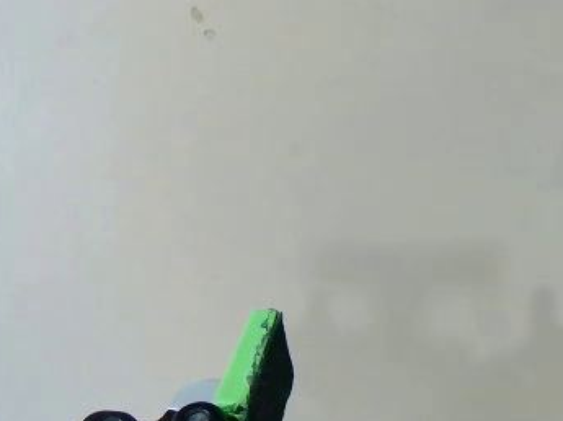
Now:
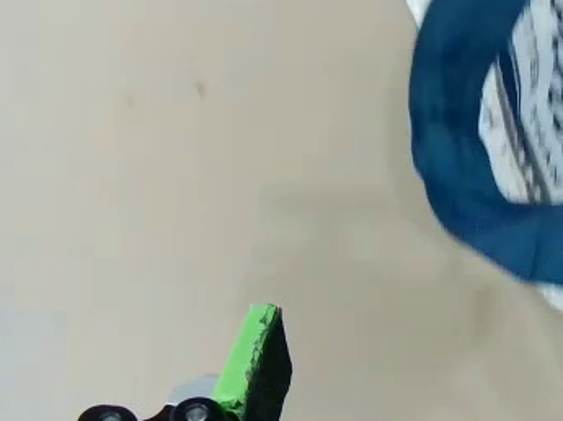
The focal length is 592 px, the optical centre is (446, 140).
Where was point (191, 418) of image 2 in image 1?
on the gripper
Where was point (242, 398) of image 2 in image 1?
on the gripper
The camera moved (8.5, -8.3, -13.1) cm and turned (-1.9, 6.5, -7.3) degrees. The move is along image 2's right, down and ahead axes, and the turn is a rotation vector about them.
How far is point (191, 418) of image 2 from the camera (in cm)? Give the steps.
Match in image 1: it moves with the camera, so can't triangulate
Estimated depth ≈ 9.2 cm
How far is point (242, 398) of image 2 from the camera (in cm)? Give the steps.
Match in image 1: it moves with the camera, so can't triangulate
Estimated depth ≈ 10.3 cm
